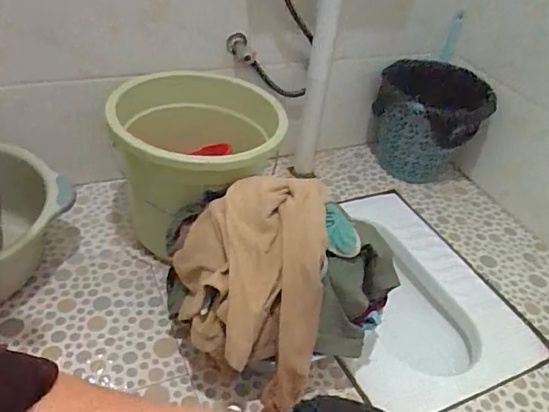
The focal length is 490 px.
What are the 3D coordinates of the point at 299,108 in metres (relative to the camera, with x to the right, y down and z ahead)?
(0.064, -0.245, 1.225)

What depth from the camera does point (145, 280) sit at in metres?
0.94

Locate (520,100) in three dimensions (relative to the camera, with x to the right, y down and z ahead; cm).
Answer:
(59.2, -25.4, 118.1)

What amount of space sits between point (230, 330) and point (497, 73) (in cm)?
94.5

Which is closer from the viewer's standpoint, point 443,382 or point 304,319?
point 304,319

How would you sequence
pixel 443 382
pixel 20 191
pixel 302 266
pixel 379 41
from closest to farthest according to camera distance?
1. pixel 302 266
2. pixel 443 382
3. pixel 20 191
4. pixel 379 41

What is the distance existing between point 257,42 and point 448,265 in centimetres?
65.0

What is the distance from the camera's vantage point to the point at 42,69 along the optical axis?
2.996 feet

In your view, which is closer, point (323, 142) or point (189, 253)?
point (189, 253)

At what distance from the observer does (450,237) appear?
1152 mm

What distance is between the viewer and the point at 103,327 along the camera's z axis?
847 millimetres

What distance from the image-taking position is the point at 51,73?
928 millimetres

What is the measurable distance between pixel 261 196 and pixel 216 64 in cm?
46.7

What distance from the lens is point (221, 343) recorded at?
0.67 m

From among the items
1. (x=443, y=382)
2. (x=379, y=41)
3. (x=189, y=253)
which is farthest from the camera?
(x=379, y=41)

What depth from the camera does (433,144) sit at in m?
1.22

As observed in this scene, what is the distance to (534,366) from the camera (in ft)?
2.93

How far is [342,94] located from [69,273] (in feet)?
2.53

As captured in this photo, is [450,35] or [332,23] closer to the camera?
[332,23]

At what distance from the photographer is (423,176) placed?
1295 millimetres

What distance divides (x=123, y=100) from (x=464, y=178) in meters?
0.88

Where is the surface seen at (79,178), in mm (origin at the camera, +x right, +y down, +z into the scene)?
(-450, -63, 1118)

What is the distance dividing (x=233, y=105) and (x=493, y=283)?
675mm
